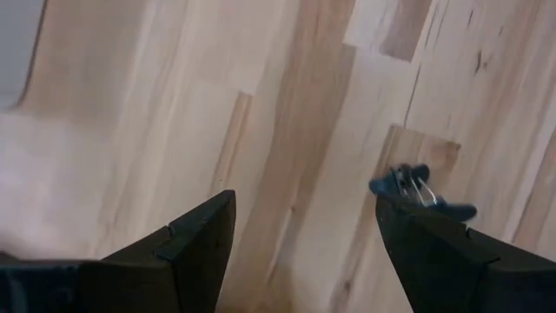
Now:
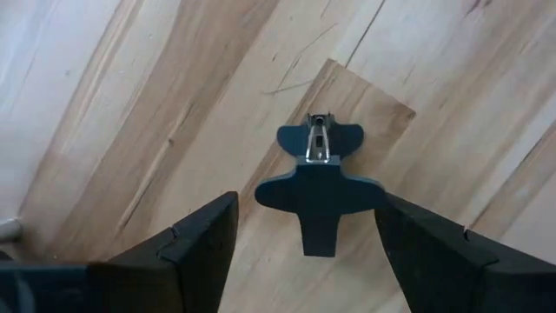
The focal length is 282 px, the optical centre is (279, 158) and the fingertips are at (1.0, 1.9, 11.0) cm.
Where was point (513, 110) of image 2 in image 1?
[526, 127]
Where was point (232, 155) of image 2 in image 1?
[340, 207]
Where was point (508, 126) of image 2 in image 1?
[526, 138]
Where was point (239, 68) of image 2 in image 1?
[329, 146]
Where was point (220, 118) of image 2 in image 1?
[325, 184]
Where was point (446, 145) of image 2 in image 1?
[489, 160]
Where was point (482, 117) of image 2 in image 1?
[507, 136]
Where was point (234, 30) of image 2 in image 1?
[319, 121]
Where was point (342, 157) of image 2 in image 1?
[420, 188]
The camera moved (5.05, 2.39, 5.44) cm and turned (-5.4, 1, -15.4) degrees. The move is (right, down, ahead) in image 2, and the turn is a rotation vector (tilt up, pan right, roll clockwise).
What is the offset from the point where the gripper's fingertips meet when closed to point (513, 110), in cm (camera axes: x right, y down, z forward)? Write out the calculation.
Same point in image 1: (526, 127)
Lens distortion: small
Without the rotation = (526, 127) rotated by (5.4, -1, 15.4) degrees = (521, 167)
Disparity in y = 167 - 110 = 57 px
Pixels from centre = 167 - 158 = 9 px
Depth = (focal length · move down - pixels from centre · move ahead) / disparity = (282 · 2.39 - 9 · 5.44) / 57 = (673.98 - 48.96) / 57 = 625.02 / 57 = 11.0 cm
Right of the camera ≈ 9.3 cm
Down from the camera ≈ -1.9 cm
Offset = (right, down, depth) - fingertips = (9.3, -1.9, 11.0) - (1.0, 1.9, 11.0) = (8.3, -3.8, 0.0) cm
Would closing now pinch that exact spot? no
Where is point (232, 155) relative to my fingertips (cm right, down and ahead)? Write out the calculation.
Same point in image 1: (340, 207)
Lens distortion: small
Without the rotation = (340, 207) rotated by (5.4, -1, 15.4) degrees = (323, 194)
Disparity in x = 323 - 232 = 91 px
Pixels from centre = 323 - 279 = 44 px
Depth = (focal length · move right - pixels from centre · move ahead) / disparity = (282 · 5.05 - 44 · 5.44) / 91 = (1424.1 - 239.36) / 91 = 1184.74 / 91 = 13.0 cm
Right of the camera = (x - centre x) · depth / focal length = (232 - 279) · 13.0 / 282 = -2.2 cm
Down from the camera = (y - centre y) · depth / focal length = (155 - 158) · 13.0 / 282 = -0.1 cm
Offset = (right, down, depth) - fingertips = (-2.2, -0.1, 13.0) - (1.0, 1.9, 11.0) = (-3.2, -2.0, 2.0) cm
Would closing now pinch that exact spot? no
